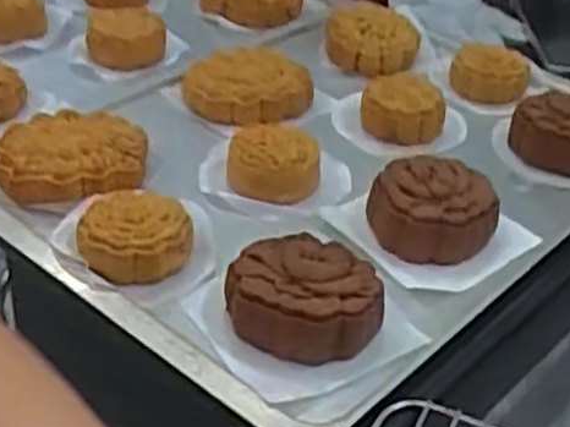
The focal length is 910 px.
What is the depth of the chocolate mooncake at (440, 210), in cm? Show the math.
Edge pixels: (365, 210), (500, 210)
Actual span ≈ 8.0 cm
Span in pixels = 500 − 365 = 135 px
Distance from the camera = focal length × actual span / span in pixels = 910 × 8.0 / 135 = 53.9 cm
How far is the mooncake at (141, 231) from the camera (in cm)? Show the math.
Edge pixels: (74, 237), (193, 237)
Actual span ≈ 6.5 cm
Span in pixels = 193 − 74 = 119 px
Distance from the camera = focal length × actual span / span in pixels = 910 × 6.5 / 119 = 49.7 cm
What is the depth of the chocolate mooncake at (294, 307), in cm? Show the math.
Edge pixels: (223, 299), (384, 299)
Actual span ≈ 8.2 cm
Span in pixels = 384 − 223 = 161 px
Distance from the camera = focal length × actual span / span in pixels = 910 × 8.2 / 161 = 46.3 cm
